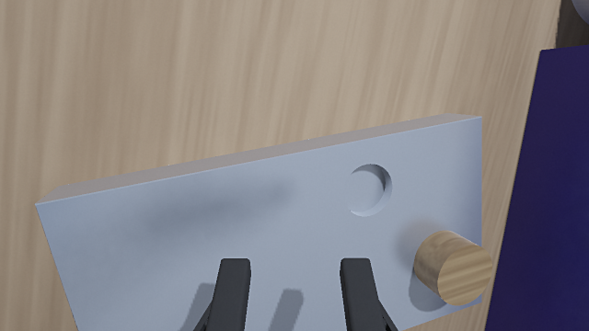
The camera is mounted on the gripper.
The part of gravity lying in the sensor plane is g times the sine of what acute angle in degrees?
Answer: 20
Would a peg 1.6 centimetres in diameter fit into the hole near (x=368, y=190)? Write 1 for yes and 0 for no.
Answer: 1
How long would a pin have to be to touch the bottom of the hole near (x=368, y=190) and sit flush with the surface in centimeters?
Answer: 0.6
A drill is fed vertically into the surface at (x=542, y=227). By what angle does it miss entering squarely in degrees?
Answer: 90
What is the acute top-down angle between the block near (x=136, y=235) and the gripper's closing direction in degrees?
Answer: 8
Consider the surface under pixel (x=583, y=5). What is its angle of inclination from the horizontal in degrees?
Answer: 88
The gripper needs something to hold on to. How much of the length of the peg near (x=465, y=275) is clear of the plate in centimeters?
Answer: 1.9
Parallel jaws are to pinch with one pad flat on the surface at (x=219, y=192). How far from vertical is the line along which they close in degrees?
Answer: 0
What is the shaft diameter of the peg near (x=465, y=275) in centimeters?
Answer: 3.2
